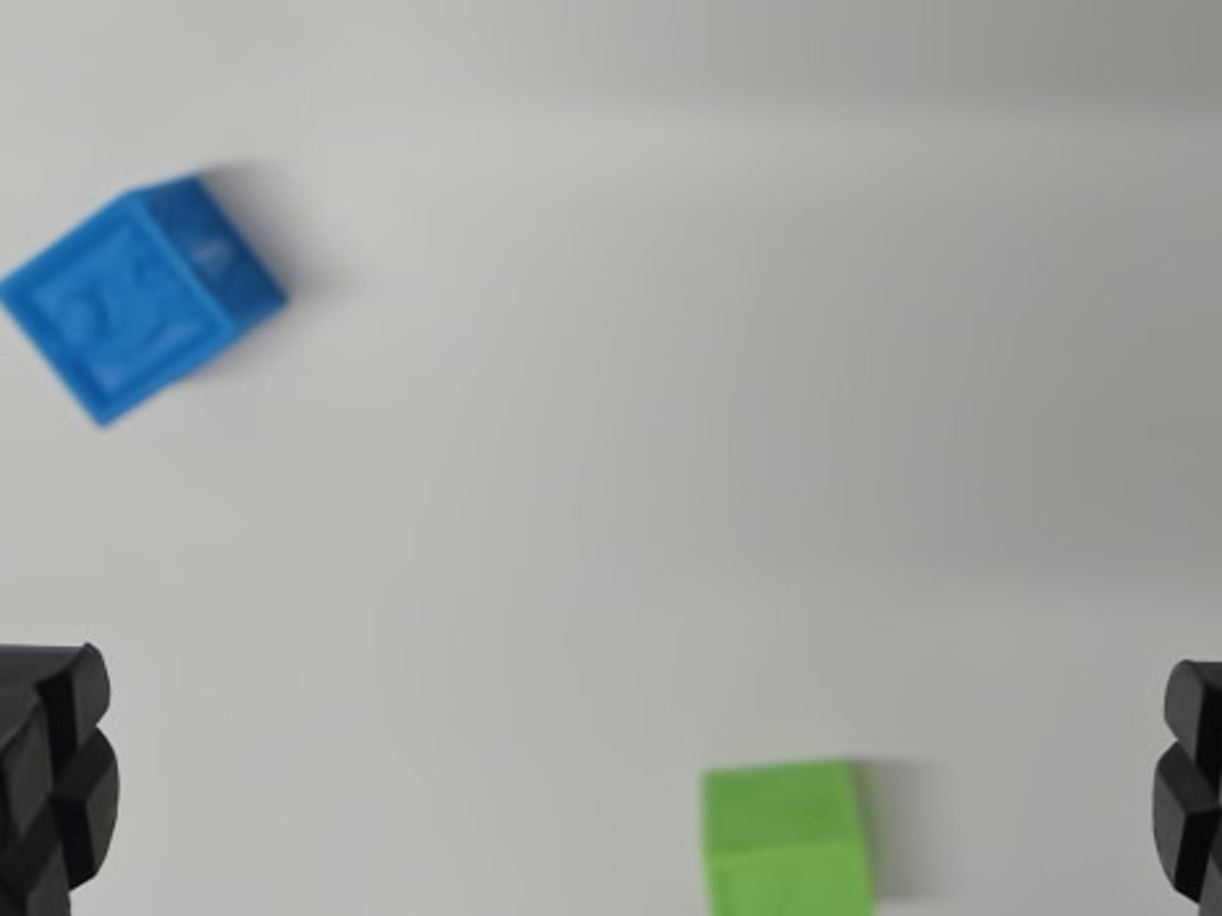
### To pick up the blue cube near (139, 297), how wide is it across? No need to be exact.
7 cm.

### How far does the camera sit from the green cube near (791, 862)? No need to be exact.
44 cm.

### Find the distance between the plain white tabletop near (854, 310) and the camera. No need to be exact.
45 cm.

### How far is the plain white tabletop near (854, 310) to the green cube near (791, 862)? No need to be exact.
18 cm.

